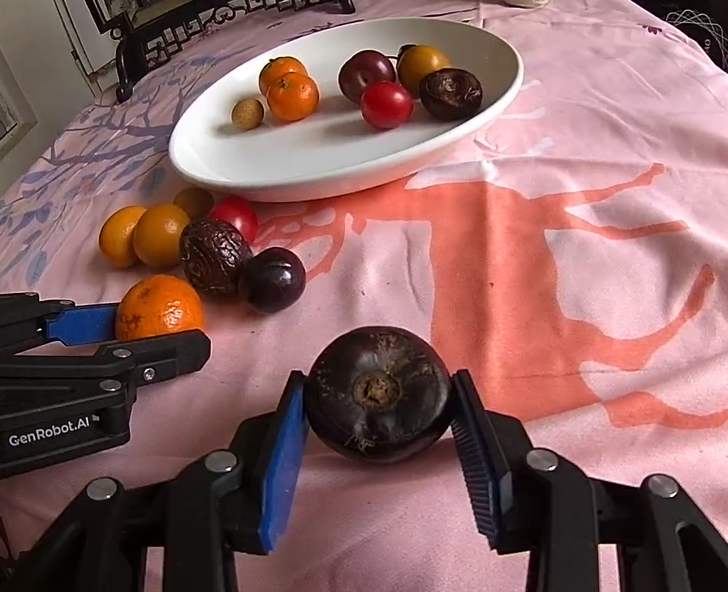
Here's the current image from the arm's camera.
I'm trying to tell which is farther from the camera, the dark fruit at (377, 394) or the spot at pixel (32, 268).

The spot at pixel (32, 268)

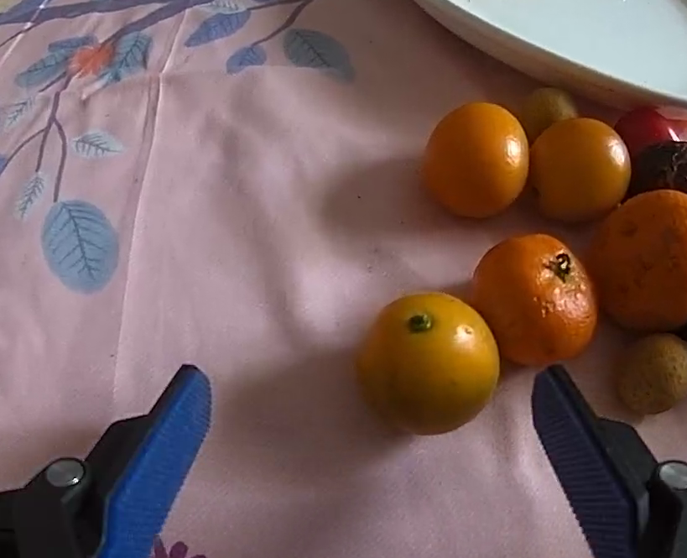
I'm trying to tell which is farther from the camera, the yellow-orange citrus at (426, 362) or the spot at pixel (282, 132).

The spot at pixel (282, 132)

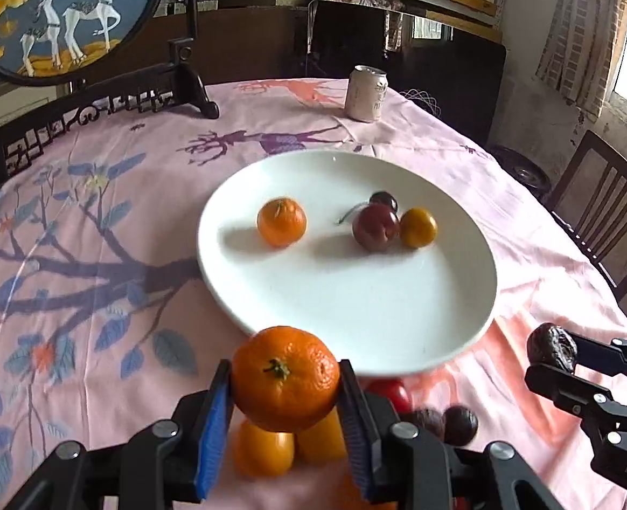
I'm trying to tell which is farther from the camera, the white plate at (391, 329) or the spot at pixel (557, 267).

The spot at pixel (557, 267)

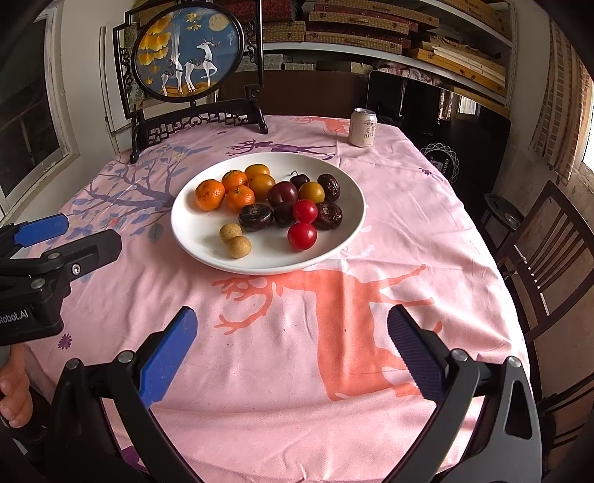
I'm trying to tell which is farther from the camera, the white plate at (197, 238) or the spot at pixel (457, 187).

The spot at pixel (457, 187)

